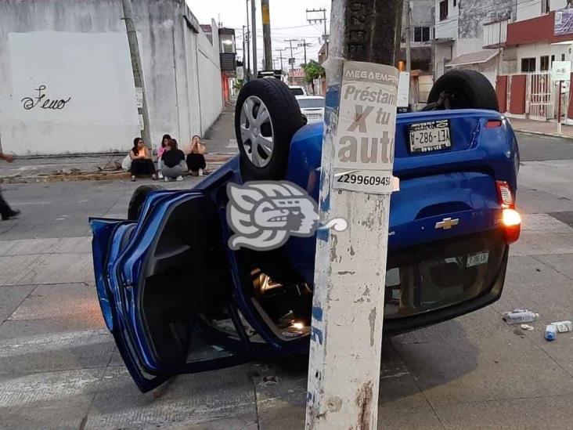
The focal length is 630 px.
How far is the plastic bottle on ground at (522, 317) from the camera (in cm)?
488.9
